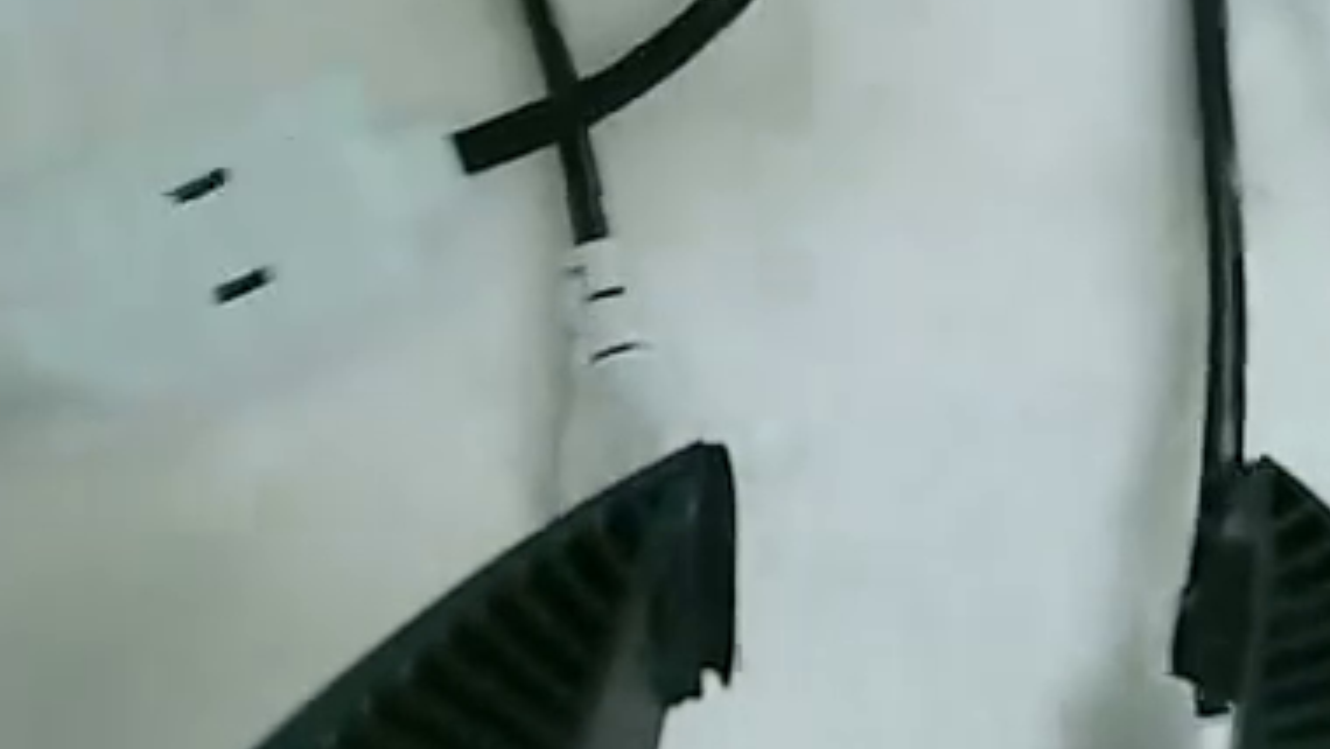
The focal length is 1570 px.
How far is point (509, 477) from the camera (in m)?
0.19
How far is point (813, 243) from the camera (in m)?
0.19
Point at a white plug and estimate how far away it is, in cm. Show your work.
Pixel: (201, 257)
Opposite edges: (119, 149), (208, 396)
Span in the image = sqrt((208 - 119)^2 + (396 - 149)^2) = 263 px
Physical span ≈ 3.2 cm
Depth = focal length * physical span / span in the image = 1570 * 3.2 / 263 = 19.1 cm
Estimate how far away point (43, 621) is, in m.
0.19
